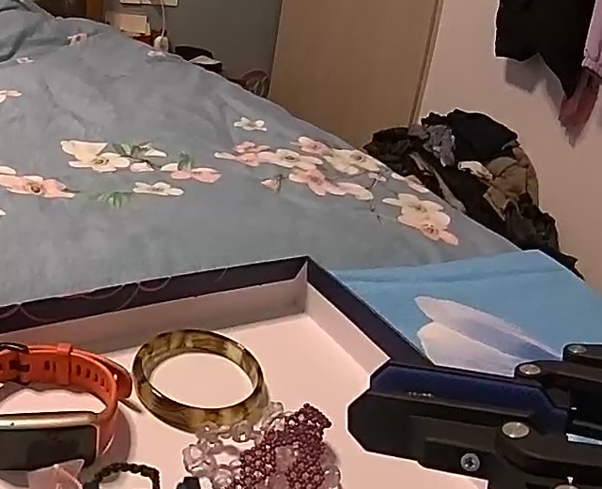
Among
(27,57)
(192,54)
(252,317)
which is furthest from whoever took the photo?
(192,54)

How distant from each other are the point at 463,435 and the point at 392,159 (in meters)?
1.739

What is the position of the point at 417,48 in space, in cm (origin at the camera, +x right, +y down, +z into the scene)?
(45.7, -71.9, 202.1)

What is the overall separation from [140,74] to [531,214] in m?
1.138

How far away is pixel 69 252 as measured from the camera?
46.7cm

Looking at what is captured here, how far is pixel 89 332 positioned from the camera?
0.260 metres

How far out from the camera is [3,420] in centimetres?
18.1

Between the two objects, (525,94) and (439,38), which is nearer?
(525,94)

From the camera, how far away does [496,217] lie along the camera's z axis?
5.099 ft

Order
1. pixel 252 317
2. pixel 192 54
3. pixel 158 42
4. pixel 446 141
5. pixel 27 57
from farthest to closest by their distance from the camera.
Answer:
1. pixel 192 54
2. pixel 158 42
3. pixel 446 141
4. pixel 27 57
5. pixel 252 317

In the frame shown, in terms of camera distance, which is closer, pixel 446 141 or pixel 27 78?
pixel 27 78

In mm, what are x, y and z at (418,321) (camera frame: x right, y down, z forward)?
(78, 47, 374)

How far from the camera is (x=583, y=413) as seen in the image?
0.155 metres

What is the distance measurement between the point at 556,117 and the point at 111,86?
1276 mm

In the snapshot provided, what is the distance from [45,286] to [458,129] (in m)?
1.522

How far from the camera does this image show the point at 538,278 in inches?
19.69

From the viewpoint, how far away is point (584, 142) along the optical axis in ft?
5.124

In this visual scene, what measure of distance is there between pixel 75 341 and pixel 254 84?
8.500 feet

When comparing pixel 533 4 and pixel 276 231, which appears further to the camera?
pixel 533 4

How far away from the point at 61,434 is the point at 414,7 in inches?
82.83

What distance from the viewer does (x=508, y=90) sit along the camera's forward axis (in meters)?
1.756

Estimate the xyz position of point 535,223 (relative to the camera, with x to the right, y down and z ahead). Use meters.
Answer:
(0.699, -0.085, 1.613)

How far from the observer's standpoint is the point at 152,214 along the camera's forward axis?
58.8cm
